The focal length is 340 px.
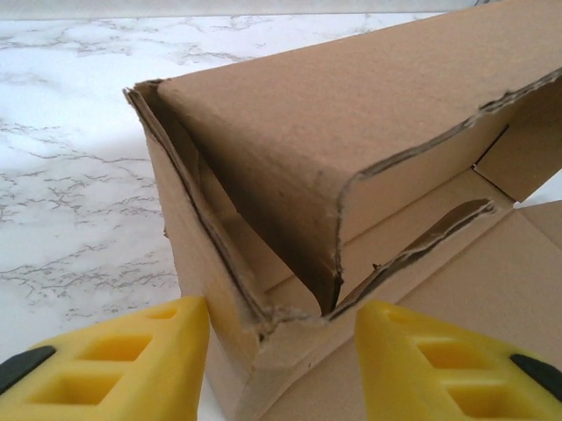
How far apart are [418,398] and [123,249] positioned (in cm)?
19.6

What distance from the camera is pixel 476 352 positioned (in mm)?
64

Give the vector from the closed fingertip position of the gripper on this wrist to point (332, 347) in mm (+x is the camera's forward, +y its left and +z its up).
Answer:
(100, -29, -50)

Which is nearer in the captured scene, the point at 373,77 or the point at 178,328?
the point at 178,328

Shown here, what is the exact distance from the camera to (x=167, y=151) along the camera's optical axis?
0.076 metres

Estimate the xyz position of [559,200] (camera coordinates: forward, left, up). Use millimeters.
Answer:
(321, -264, 8)

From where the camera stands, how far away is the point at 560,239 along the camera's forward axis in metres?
0.287

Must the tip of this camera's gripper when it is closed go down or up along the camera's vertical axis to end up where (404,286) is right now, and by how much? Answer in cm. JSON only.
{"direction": "down", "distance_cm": 2.1}

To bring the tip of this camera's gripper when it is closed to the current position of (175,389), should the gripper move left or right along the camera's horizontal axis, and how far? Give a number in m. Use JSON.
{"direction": "left", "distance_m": 0.022}

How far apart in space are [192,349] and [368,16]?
0.524 m

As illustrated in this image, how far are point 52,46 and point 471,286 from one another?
0.404m

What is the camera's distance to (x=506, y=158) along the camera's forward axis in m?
0.282

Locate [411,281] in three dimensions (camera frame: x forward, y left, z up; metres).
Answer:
(0.231, -0.089, -0.049)

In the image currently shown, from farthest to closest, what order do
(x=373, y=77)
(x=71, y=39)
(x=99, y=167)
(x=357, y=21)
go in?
(x=357, y=21), (x=71, y=39), (x=99, y=167), (x=373, y=77)

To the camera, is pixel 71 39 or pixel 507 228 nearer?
pixel 507 228

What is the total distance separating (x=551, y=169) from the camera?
0.866 ft

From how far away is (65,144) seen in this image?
0.815ft

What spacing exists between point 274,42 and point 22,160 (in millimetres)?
278

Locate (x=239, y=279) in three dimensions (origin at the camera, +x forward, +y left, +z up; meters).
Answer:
(0.061, 0.007, -0.013)

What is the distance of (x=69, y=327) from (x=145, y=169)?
4.53 inches

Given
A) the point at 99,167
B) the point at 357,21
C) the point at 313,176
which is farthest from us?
the point at 357,21

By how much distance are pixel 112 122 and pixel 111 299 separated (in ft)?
0.482

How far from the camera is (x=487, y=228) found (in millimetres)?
280

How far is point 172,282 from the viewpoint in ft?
0.671

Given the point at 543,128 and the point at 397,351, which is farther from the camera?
the point at 543,128

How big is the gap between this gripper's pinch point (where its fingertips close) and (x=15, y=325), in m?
0.161

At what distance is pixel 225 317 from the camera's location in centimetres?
8.0
